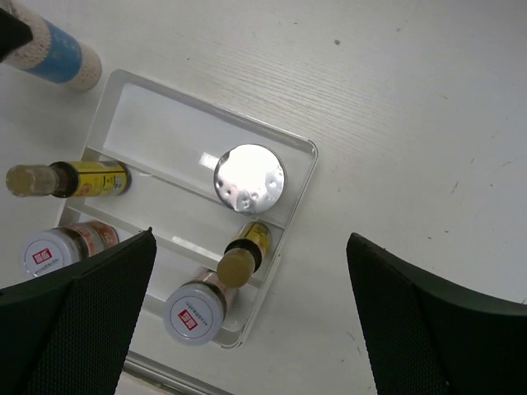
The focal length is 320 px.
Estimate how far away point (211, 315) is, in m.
0.32
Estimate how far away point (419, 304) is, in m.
0.08
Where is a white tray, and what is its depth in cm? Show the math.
Pixel: (169, 135)
Edges: (142, 306), (217, 107)
Size in the image = sqrt((217 - 142)^2 + (306 - 107)^2) = 213 px
Physical size ≈ 27.5 cm
Distance = focal length * physical size / size in the image = 320 * 27.5 / 213 = 41.3 cm
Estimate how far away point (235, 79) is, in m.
0.40
